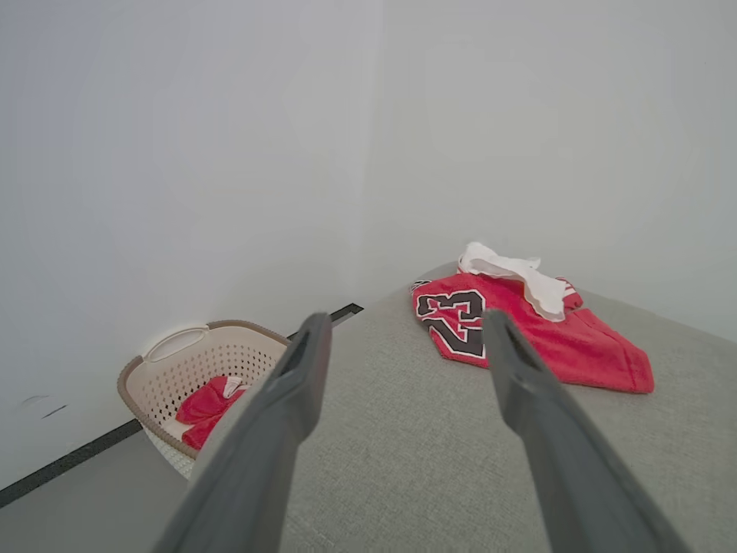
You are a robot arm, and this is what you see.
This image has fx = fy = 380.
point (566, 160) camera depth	61.5 centimetres
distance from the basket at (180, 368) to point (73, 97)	41.4 centimetres
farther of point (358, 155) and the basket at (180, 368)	point (358, 155)
